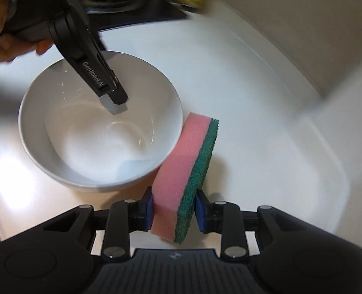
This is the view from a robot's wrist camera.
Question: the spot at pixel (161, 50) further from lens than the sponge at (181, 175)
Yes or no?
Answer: Yes.

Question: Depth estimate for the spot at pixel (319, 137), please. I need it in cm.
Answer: Around 31.0cm.

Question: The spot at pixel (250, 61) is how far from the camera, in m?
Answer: Around 0.446m.

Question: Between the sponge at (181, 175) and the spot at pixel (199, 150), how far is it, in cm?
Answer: Around 2.6cm.

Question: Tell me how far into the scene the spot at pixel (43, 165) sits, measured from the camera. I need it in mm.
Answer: Around 147mm.

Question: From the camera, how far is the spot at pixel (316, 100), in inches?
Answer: Around 15.2in.

